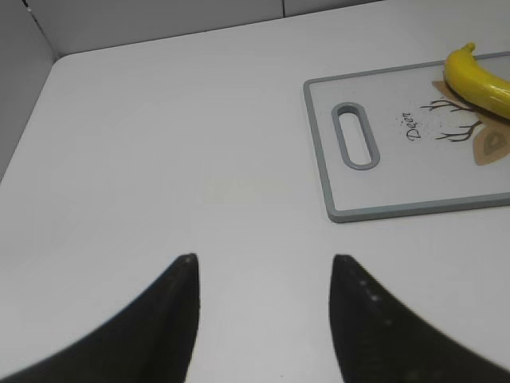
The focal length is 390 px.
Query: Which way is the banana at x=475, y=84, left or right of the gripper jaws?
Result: Right
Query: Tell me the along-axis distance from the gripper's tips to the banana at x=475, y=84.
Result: 34 centimeters
